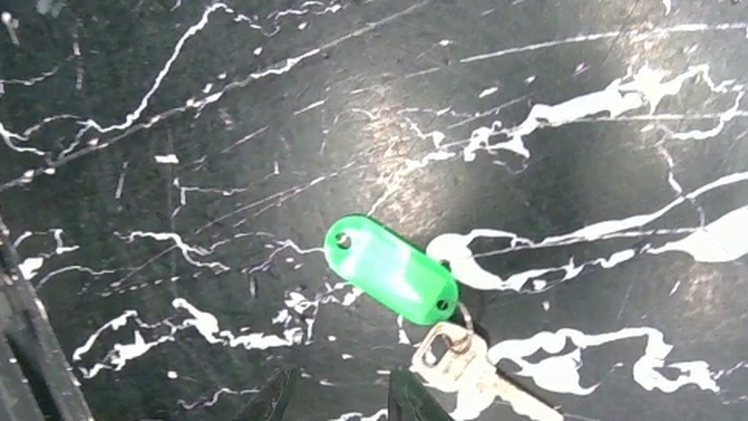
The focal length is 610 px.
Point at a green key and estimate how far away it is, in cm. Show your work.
Position in the image: (368, 254)
Opposite edges: (329, 230), (453, 311)
Size in the image = √((453 − 329)² + (311 − 230)²) = 148 px
Physical size ≈ 4.9 cm
Distance = focal length × physical size ÷ size in the image = 610 × 4.9 ÷ 148 = 20.2 cm
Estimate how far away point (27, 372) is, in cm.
28.2
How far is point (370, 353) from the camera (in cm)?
21.5
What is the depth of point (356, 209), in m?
0.200
